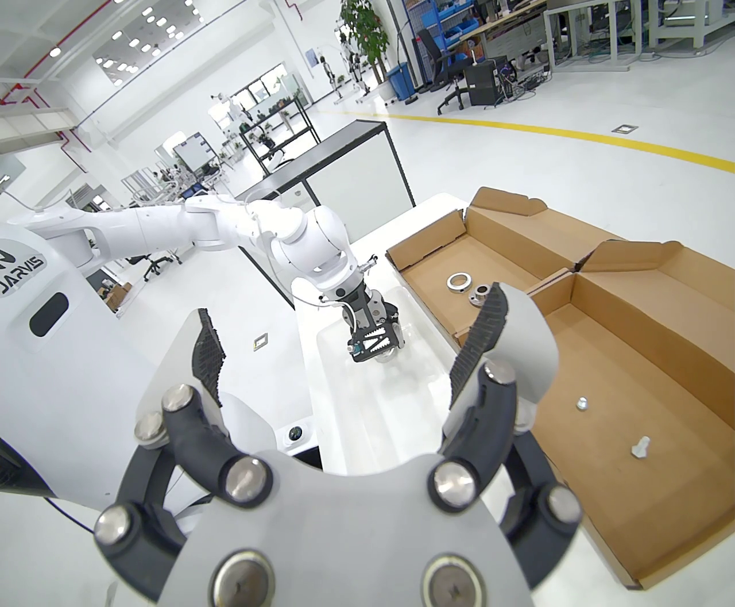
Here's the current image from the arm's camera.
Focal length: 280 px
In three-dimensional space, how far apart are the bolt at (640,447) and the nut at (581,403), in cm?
Approximately 7.4 cm

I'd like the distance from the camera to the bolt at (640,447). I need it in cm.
Approximately 28.7 cm

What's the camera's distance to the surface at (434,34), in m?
Approximately 3.839 m

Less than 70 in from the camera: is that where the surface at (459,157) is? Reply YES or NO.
NO

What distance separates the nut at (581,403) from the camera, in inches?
Approximately 13.6 in

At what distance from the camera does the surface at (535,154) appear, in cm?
Approximately 199.4 cm

